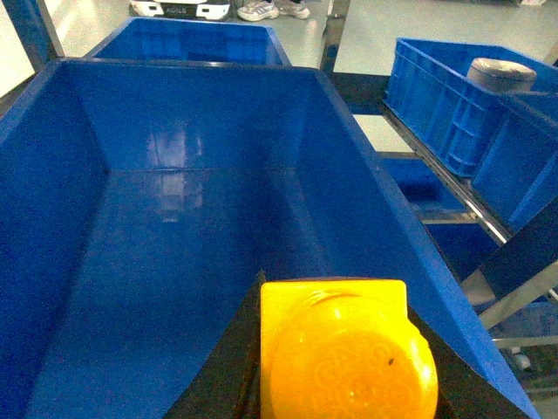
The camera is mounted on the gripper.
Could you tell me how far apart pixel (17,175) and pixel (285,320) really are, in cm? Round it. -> Around 36 cm.
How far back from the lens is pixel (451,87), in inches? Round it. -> Roughly 27 in.
